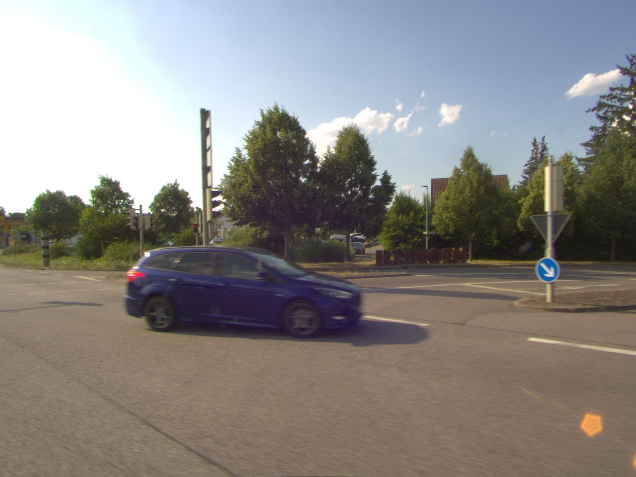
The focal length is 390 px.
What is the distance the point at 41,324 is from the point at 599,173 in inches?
1429

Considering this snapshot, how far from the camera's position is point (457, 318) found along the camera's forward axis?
26.0ft

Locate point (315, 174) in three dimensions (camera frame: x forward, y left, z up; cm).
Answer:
(2556, 22, 401)

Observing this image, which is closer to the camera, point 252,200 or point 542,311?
point 542,311

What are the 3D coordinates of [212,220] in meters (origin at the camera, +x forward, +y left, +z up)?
(14.74, 3.99, 0.65)

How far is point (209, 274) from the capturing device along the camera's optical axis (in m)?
6.93

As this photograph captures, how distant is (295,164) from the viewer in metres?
24.1

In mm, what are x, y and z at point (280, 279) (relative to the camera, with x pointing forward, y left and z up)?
(6510, 630, -656)

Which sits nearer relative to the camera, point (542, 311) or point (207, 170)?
point (542, 311)

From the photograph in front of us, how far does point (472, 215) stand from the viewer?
97.1 feet

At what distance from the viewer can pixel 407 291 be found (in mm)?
12967

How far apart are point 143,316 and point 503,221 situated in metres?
26.6

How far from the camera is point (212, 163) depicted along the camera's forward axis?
573 inches

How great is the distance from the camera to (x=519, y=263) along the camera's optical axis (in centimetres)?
3113

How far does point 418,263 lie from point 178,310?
69.1 ft

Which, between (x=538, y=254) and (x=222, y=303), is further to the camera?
(x=538, y=254)

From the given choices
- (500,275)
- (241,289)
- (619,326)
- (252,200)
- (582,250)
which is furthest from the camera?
(582,250)

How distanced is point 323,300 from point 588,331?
4.73 m

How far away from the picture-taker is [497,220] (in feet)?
95.0

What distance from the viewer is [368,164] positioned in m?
26.7

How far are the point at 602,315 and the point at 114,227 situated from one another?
32.5 m

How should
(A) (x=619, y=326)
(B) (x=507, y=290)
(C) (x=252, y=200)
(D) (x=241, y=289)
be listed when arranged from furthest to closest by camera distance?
(C) (x=252, y=200) → (B) (x=507, y=290) → (A) (x=619, y=326) → (D) (x=241, y=289)

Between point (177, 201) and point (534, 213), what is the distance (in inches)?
1468
